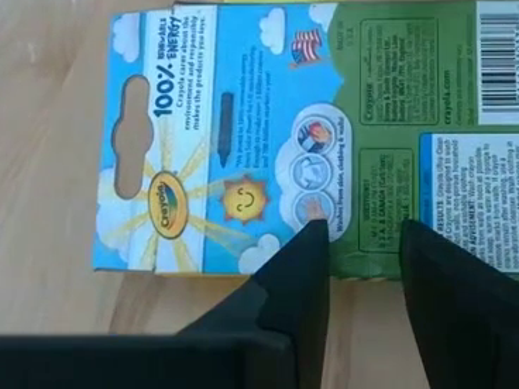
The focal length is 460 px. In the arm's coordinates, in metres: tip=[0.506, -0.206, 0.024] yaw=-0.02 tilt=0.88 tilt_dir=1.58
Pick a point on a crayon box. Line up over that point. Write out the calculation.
Crayon box: at (336, 137)
Where the gripper would land: (367, 242)
Offset right in the image ≈ -0.006 m
Offset up in the image ≈ 0.023 m
Image right, in the arm's axes = (cos(yaw), sin(yaw)) = (cos(-0.02), sin(-0.02)) = (1.000, -0.020)
Image up, in the arm's axes = (-sin(yaw), cos(yaw)) = (0.020, 1.000)
Move = offset right × image right + offset up × image up = -0.006 × (1.000, -0.020) + 0.023 × (0.020, 1.000) = (-0.006, 0.023) m
Goal = tip + move = (0.506, -0.206) + (-0.006, 0.023) = (0.500, -0.183) m
Length of the move = √((-0.006)² + 0.023²) = 0.024 m
Already lined up (within 0.02 m)? 0.024 ≥ 0.02, so no
